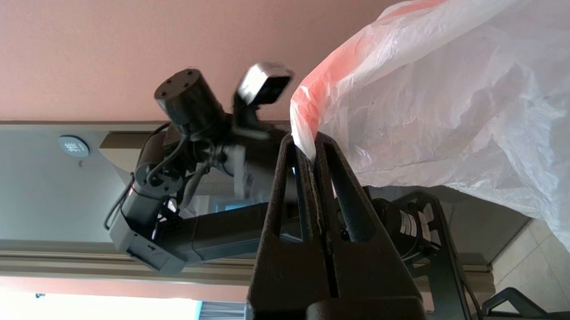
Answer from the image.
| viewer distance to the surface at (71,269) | 1032 mm |
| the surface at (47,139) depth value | 670 mm |
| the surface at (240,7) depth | 442 mm |
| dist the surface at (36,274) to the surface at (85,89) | 832 mm |
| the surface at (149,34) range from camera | 475 mm |
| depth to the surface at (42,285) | 1102 mm |
